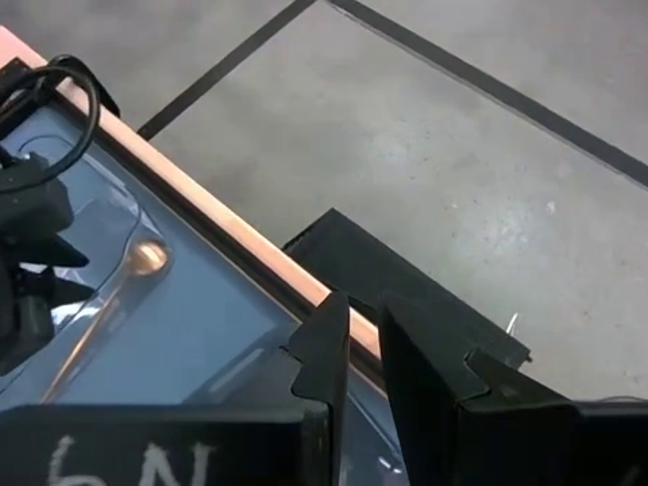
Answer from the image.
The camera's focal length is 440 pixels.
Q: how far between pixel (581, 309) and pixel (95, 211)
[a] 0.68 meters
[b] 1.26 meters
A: b
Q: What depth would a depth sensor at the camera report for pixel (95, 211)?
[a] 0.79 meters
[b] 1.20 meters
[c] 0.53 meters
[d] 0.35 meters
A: c
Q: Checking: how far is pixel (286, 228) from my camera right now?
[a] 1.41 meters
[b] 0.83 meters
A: a
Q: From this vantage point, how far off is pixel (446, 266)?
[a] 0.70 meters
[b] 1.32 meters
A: b
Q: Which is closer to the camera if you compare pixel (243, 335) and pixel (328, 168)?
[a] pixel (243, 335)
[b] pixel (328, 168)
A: a
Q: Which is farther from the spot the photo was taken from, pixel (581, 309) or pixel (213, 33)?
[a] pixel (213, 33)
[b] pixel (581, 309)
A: a
